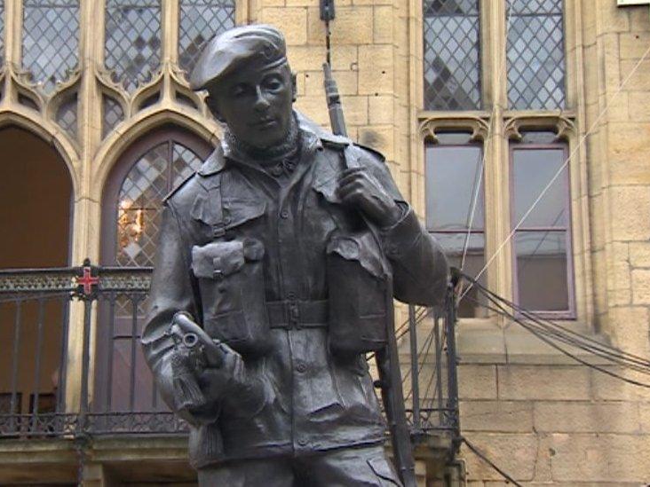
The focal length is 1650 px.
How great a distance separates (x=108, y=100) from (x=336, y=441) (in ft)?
28.2

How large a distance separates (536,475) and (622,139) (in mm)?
2605

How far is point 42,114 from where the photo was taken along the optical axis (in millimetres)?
12690

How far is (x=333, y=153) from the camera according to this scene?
5.04m

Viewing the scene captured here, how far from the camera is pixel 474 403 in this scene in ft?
39.3

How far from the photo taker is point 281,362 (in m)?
4.76

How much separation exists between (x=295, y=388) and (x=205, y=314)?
1.13ft

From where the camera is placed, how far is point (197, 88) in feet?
15.6

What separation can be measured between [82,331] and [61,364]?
34.3 inches

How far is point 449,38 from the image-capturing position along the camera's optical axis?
13.1m

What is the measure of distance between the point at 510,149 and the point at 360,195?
8142 mm

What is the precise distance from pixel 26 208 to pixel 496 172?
6.26 metres

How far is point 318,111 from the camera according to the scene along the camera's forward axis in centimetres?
1243

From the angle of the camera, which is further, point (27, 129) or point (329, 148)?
point (27, 129)

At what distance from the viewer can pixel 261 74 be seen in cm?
474

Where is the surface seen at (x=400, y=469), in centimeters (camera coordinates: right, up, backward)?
(23, -67, -489)

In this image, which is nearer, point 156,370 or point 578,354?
point 156,370

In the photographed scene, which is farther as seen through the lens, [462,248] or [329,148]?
[462,248]

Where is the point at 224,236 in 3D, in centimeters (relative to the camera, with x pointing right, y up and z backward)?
(-30, 2, -488)

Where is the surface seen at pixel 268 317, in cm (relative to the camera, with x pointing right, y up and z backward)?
(-17, -22, -482)

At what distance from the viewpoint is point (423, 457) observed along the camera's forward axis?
11.2 metres
